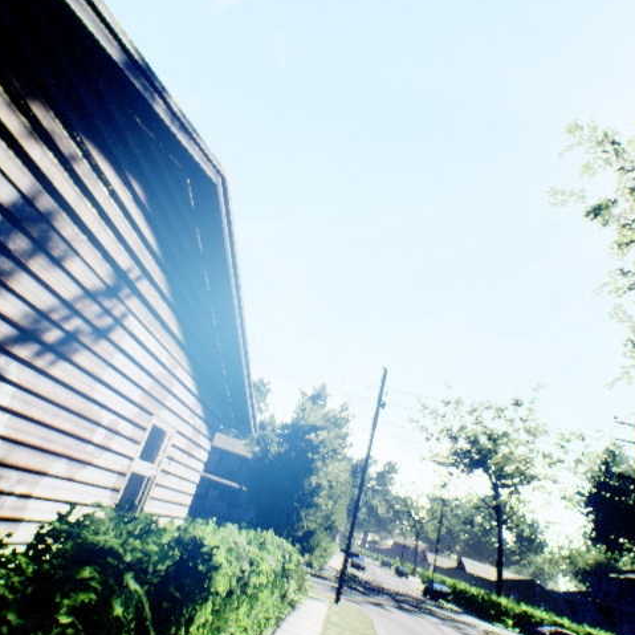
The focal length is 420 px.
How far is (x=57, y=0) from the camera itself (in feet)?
9.81

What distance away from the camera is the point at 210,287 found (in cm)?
747

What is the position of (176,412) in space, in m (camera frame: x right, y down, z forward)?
(-2.47, 1.67, 7.23)

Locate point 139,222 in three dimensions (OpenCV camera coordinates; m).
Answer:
(-2.23, -1.19, 5.15)

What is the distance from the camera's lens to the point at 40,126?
3522mm

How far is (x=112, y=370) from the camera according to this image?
5.18 meters

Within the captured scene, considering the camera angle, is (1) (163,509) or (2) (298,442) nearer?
(1) (163,509)

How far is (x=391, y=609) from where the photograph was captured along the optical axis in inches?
1006

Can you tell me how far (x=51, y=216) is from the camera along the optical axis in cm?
381

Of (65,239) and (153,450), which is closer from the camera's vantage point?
(65,239)

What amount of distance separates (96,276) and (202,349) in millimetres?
3347

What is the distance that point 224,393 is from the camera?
938 cm

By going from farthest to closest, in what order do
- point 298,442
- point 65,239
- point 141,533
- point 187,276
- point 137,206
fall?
point 298,442 → point 187,276 → point 137,206 → point 65,239 → point 141,533

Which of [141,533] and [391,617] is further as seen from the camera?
[391,617]

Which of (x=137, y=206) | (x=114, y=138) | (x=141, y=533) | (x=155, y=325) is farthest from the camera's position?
(x=155, y=325)

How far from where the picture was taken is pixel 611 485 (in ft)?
262

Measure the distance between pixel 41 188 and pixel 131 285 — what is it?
5.78 feet

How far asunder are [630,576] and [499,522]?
19.4m

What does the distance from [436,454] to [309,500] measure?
50.0m

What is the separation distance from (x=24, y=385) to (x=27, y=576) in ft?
5.84

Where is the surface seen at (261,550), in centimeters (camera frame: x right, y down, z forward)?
(-99, 409, 732)

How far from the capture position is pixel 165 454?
7.08 m

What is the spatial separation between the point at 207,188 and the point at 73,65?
2487mm
